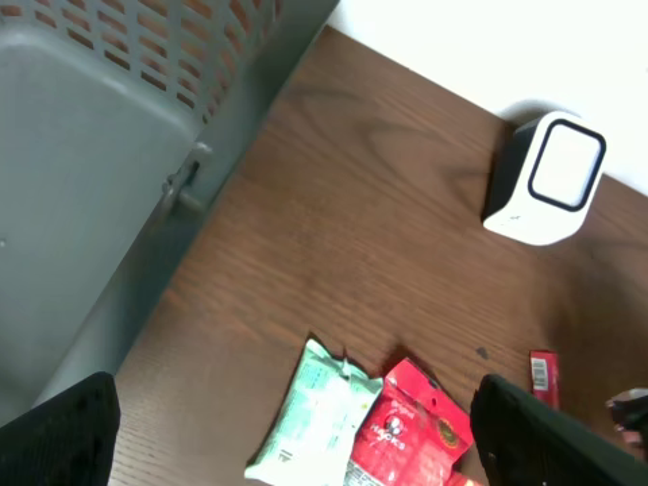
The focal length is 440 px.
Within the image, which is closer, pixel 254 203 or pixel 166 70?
pixel 166 70

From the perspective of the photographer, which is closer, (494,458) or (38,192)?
(494,458)

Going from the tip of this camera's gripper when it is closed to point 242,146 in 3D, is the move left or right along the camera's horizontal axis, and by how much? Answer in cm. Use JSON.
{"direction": "left", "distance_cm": 2.2}

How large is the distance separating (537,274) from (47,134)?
0.530 meters

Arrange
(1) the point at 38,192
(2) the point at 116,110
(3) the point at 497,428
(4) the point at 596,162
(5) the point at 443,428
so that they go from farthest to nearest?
(4) the point at 596,162 → (5) the point at 443,428 → (2) the point at 116,110 → (1) the point at 38,192 → (3) the point at 497,428

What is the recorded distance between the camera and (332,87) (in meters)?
0.488

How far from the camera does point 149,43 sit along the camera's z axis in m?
0.337

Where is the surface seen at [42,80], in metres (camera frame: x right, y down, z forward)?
(-0.252, -0.145, 0.371)

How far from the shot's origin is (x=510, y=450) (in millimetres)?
84

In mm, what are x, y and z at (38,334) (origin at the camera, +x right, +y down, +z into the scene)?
(-233, 75, 339)

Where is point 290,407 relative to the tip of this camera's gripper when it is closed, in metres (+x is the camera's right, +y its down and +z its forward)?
(-0.022, 0.114, 0.299)

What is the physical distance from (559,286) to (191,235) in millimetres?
502

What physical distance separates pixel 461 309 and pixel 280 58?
38.3 cm

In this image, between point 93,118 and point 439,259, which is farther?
point 439,259

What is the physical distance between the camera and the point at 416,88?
522 mm

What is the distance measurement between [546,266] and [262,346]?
34.5 centimetres

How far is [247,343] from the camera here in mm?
411

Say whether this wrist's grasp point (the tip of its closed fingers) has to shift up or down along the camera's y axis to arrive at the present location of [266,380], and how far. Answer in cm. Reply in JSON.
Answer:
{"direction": "down", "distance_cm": 9.5}

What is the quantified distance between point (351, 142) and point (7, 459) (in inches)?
17.82

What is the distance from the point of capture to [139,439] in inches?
14.49

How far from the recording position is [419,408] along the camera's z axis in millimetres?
421

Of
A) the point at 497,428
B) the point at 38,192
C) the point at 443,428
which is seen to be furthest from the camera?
the point at 443,428

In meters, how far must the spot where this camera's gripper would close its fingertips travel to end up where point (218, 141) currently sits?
0.096

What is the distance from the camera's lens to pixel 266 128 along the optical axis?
45.6cm

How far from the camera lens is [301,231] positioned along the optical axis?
0.447 m

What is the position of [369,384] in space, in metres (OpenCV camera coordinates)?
(0.042, 0.134, 0.418)
